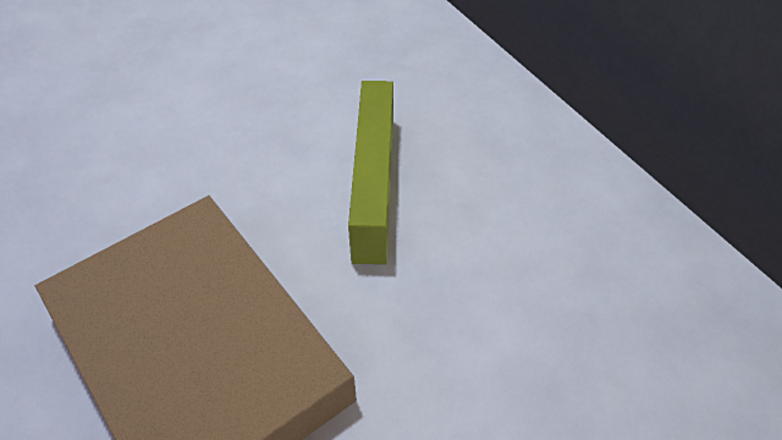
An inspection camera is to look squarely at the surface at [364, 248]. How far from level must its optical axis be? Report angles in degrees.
0
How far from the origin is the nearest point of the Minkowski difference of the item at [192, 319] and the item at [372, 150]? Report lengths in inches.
2.5
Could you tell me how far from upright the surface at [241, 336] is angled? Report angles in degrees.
90
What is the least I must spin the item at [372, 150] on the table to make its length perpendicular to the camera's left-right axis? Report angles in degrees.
2
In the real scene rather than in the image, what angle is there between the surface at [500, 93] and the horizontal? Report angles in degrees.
0
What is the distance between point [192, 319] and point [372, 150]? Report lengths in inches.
7.5
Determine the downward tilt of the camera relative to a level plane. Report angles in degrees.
51
